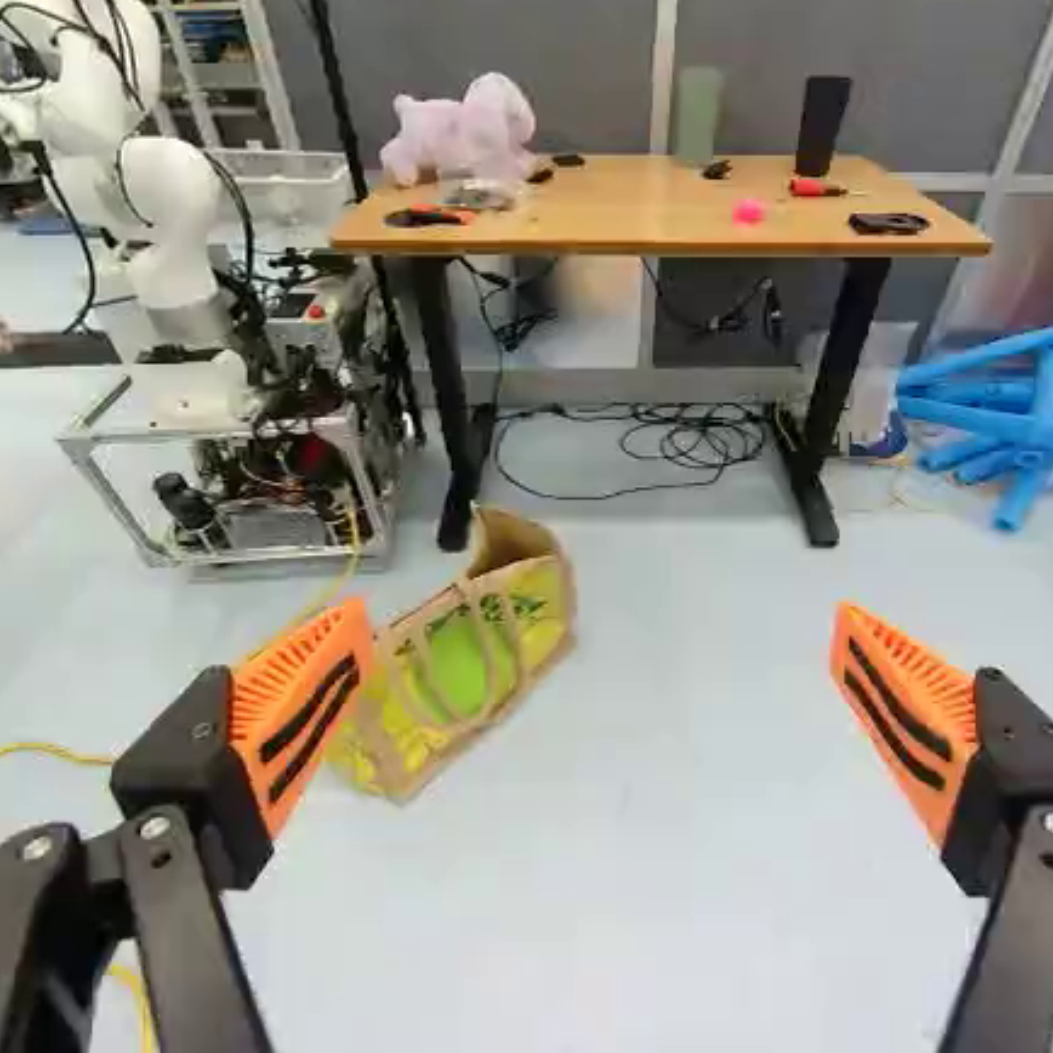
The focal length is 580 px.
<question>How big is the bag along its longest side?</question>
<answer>49.8 cm</answer>
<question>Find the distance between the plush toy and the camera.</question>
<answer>108.5 cm</answer>
